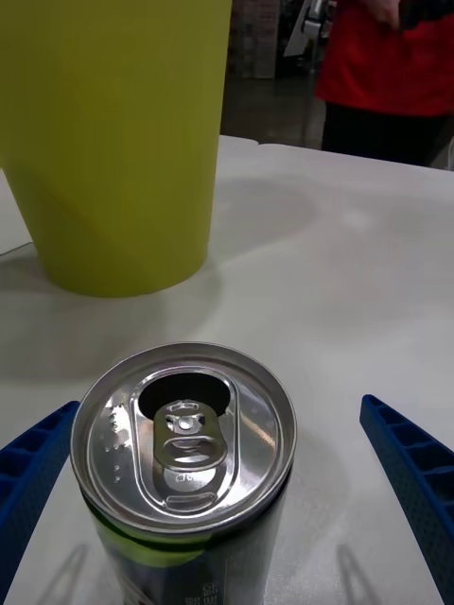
which farther the can at (184, 454) or the spot at (246, 98) ... the spot at (246, 98)
the spot at (137, 225) depth from viewpoint ... 26.8 centimeters
the spot at (355, 289) z-depth ... 31.7 centimeters
the spot at (294, 292) minus the spot at (221, 418) depth ... 22.1 centimeters
camera-to-spot at (135, 439) distance ... 8.5 centimeters
